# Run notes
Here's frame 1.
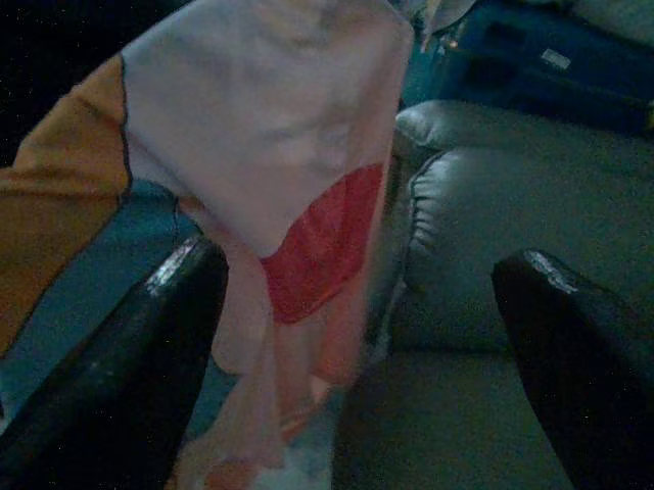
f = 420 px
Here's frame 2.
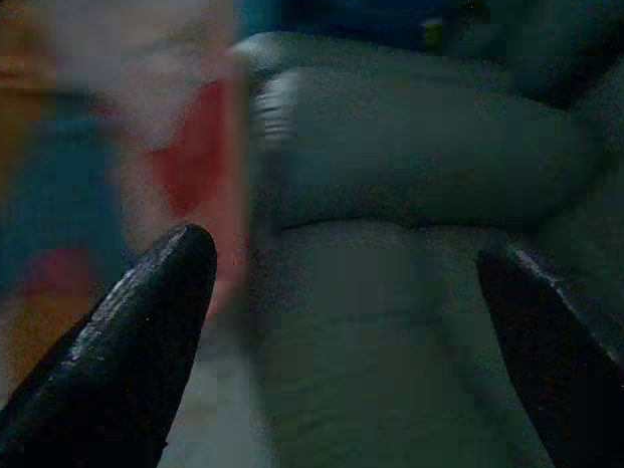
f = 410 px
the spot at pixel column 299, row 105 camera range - 53 cm.
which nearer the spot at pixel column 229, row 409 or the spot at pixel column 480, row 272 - The spot at pixel column 480, row 272.
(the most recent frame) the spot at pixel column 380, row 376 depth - 41 cm.
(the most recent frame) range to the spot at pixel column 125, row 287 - 7 cm.
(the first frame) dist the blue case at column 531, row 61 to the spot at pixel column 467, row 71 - 10 cm.
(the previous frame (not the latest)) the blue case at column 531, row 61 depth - 64 cm.
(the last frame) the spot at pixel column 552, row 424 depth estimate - 8 cm.
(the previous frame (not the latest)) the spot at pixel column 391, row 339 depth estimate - 45 cm.
